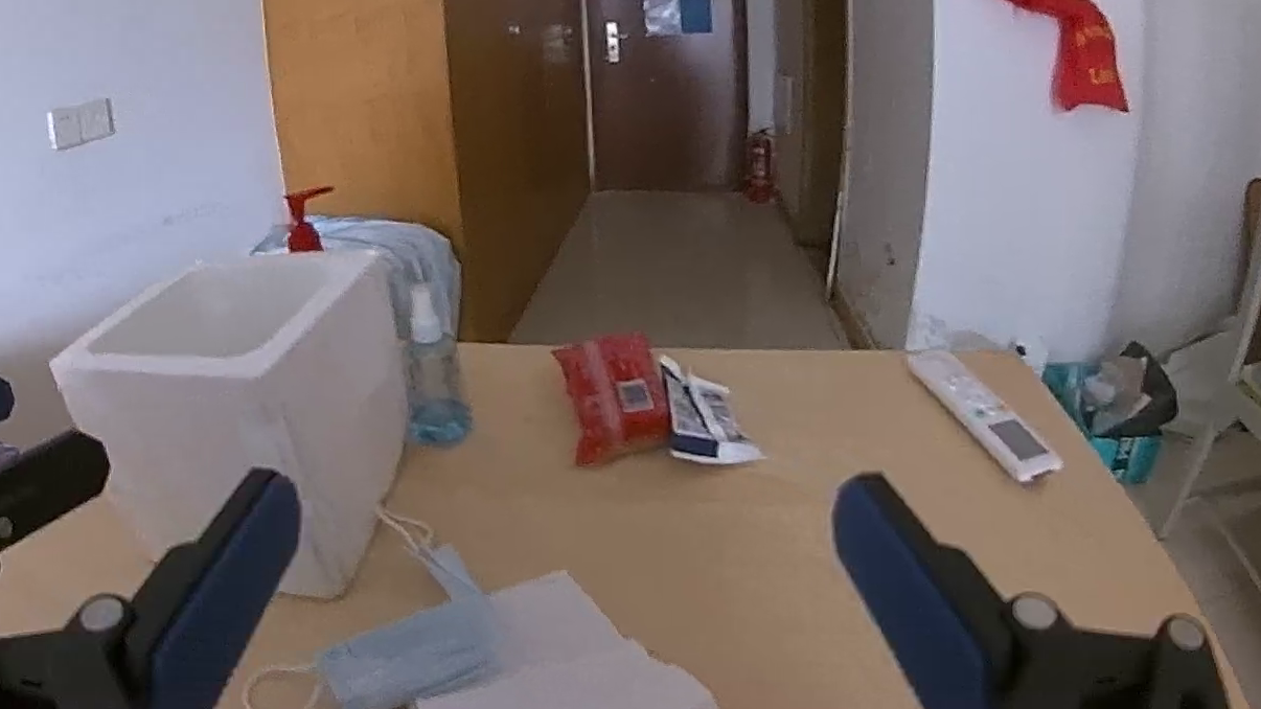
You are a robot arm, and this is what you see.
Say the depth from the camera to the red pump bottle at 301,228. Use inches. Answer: About 18.5 in from the camera.
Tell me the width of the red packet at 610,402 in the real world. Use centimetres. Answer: 7.0 cm wide.
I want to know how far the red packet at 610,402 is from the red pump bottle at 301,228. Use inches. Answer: My estimate is 10.7 in.
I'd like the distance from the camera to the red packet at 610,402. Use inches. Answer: 18.3 in or so.
